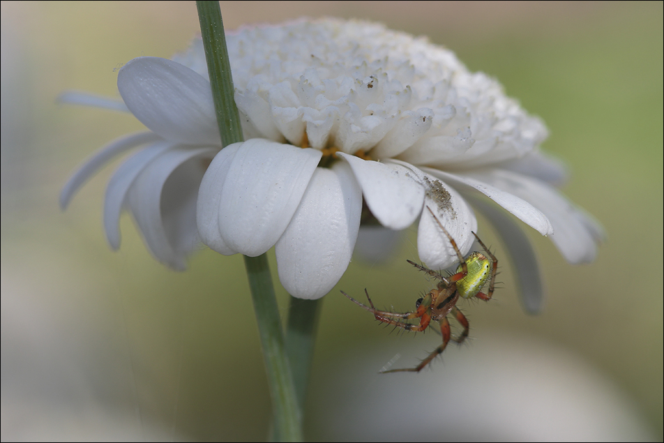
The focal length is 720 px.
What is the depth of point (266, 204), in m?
0.031
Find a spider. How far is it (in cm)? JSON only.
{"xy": [443, 298], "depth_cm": 3.7}
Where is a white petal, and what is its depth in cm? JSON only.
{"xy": [321, 234], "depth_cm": 3.1}
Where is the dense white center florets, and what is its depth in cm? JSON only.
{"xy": [372, 94], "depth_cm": 3.4}
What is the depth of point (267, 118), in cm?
3.3
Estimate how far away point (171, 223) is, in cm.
3.9
